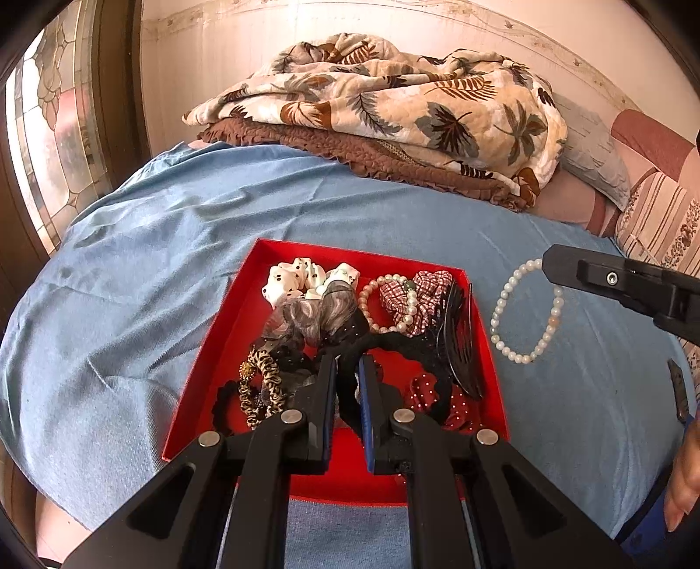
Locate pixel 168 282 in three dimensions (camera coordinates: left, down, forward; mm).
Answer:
(208, -12, 261)

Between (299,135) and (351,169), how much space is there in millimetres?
160

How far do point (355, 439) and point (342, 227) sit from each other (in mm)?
283

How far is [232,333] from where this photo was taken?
0.742 ft

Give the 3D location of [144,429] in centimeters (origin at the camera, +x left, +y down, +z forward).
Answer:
(16.1, 10.7, 14.6)

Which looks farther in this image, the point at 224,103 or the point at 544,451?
the point at 224,103

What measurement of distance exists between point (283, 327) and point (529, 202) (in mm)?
656

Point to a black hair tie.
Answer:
(420, 345)

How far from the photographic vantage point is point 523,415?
7.85 inches

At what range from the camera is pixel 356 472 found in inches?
6.26

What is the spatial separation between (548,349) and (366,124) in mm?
496

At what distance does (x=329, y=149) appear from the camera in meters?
0.532

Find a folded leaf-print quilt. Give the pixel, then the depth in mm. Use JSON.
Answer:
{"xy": [393, 101], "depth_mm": 447}

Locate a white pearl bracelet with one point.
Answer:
(524,314)

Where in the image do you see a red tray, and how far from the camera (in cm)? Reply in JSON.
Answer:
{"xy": [245, 303], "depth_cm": 25.1}

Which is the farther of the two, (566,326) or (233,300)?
(566,326)

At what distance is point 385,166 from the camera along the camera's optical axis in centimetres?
52.4

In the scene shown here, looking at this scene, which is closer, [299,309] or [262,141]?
[299,309]

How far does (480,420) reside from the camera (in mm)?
184

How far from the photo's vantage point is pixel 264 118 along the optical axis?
49.2 centimetres

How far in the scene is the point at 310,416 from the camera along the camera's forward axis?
0.270ft
